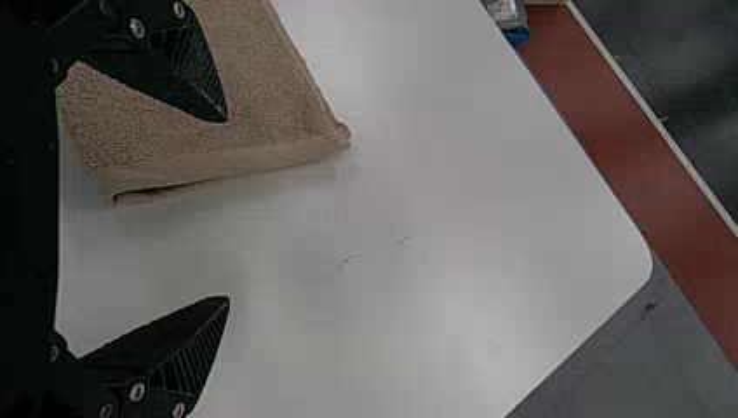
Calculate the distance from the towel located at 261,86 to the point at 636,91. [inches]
116.8 in
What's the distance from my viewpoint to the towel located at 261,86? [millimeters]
275 mm
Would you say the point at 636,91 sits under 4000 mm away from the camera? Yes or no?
Yes
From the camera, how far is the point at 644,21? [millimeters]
3192 mm
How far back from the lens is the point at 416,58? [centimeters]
37.1 cm
